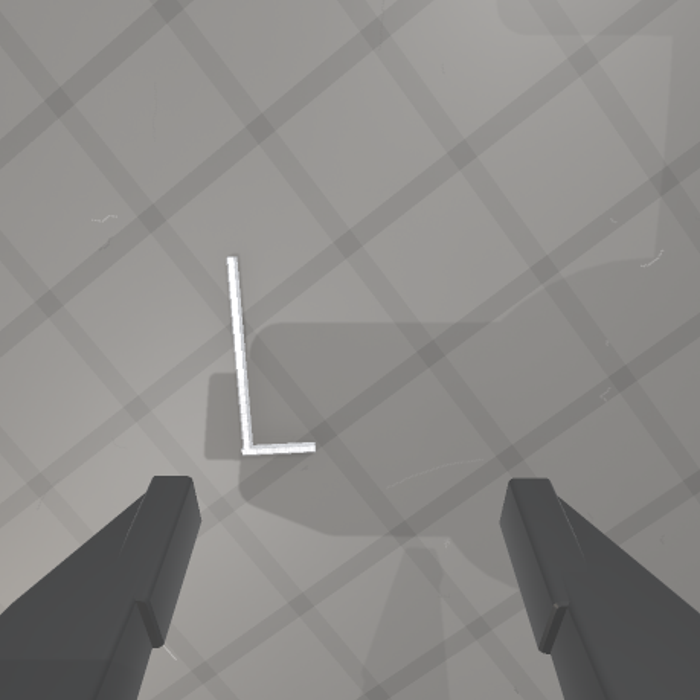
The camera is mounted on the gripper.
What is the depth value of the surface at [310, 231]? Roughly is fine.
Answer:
14 centimeters
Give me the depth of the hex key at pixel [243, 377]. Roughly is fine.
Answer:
14 centimeters
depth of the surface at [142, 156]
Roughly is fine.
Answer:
14 centimeters
